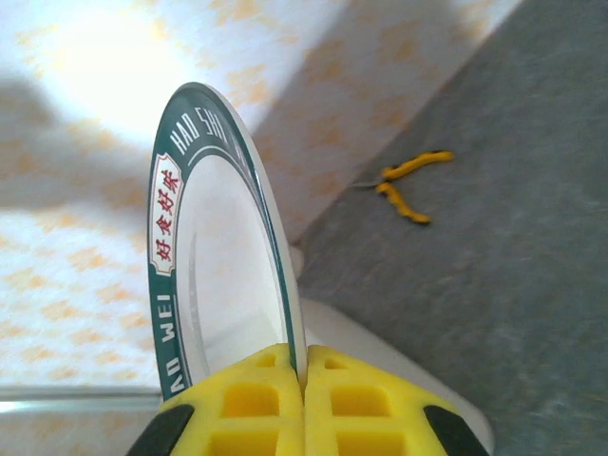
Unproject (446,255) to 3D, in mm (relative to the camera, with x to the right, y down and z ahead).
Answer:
(161, 35, 428)

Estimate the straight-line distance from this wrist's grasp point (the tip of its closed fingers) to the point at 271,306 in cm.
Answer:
4.5

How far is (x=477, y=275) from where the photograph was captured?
0.395m

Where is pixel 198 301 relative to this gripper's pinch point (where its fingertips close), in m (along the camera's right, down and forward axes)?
(-0.056, 0.004, 0.095)

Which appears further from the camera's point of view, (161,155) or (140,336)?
(140,336)

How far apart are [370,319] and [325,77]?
12.25 inches

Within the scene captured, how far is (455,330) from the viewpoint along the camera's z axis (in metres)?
0.396

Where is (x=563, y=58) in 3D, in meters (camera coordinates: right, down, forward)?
(0.270, -0.176, 0.388)

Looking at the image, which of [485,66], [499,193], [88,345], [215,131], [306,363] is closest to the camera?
[306,363]

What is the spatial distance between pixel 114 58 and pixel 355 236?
14.43 inches

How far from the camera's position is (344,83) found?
46.5 centimetres

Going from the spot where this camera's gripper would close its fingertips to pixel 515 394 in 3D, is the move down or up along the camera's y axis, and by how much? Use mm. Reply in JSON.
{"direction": "down", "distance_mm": 121}

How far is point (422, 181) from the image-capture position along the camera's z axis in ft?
1.579

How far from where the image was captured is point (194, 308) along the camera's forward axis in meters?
0.191

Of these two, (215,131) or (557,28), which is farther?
(557,28)

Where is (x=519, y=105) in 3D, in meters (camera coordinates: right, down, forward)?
(0.236, -0.133, 0.410)

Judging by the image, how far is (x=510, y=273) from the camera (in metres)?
0.370

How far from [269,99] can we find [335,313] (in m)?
0.290

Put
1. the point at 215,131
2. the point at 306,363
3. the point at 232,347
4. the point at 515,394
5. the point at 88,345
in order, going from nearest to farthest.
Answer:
the point at 306,363, the point at 215,131, the point at 232,347, the point at 515,394, the point at 88,345

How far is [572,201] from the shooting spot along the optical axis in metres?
0.346

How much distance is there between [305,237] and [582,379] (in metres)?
0.416

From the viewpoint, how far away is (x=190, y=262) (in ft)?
0.613

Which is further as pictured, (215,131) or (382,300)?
(382,300)

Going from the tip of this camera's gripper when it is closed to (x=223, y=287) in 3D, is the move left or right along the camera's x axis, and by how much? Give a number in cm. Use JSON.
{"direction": "left", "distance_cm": 3.8}

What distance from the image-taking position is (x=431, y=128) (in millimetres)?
494

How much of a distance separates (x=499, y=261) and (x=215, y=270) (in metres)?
0.321

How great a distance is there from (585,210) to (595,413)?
0.171 meters
